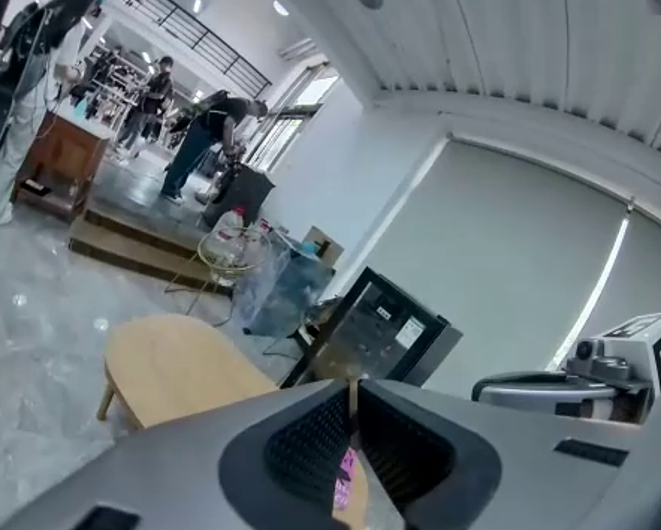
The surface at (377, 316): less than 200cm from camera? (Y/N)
Y

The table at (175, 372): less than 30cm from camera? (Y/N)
N

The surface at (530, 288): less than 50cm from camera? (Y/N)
N

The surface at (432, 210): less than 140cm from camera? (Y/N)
N

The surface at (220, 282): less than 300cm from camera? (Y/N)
Y

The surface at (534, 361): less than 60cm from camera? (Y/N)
N

